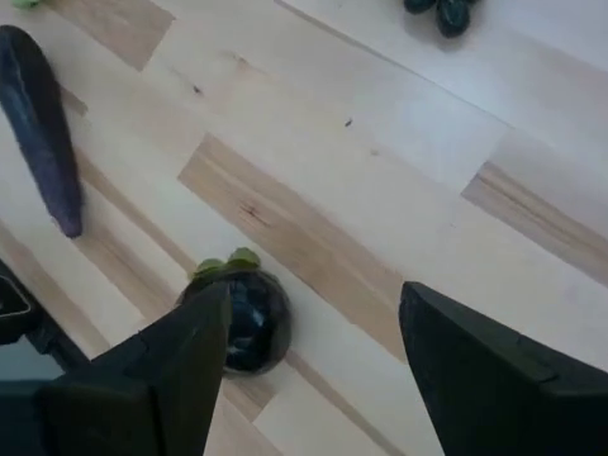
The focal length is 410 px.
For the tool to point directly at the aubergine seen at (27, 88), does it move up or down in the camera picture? Move up in the image.
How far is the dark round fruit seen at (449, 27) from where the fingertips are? It measures 7.1 inches.
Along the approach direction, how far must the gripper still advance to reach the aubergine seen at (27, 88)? 8.3 inches from the fingertips.
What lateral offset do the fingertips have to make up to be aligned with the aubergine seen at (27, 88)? From here, 7.5 inches left.
